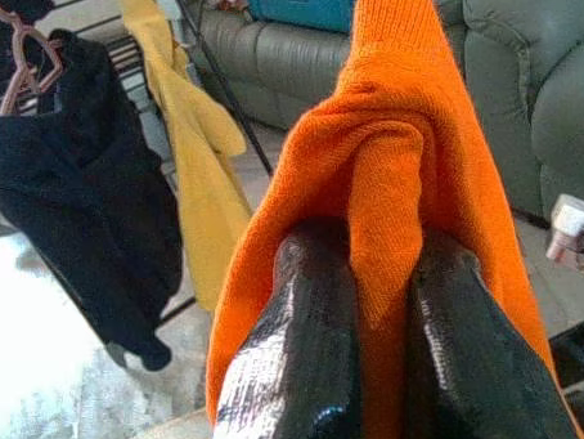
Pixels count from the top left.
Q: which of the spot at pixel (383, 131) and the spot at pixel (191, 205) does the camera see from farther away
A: It's the spot at pixel (191, 205).
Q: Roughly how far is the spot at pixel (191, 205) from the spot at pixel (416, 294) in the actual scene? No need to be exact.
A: 0.67 m
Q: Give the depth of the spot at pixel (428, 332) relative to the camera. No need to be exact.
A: About 0.06 m from the camera.
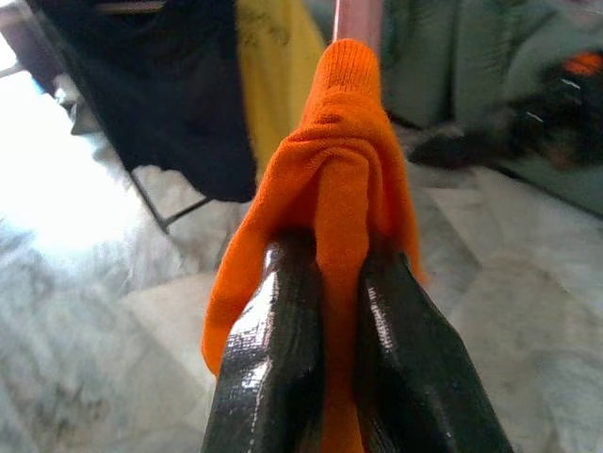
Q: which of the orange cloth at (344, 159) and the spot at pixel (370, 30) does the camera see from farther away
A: It's the spot at pixel (370, 30).
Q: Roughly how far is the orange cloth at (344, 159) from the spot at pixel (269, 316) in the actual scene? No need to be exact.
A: 0.03 m
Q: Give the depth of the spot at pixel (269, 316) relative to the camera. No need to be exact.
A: About 0.06 m from the camera.
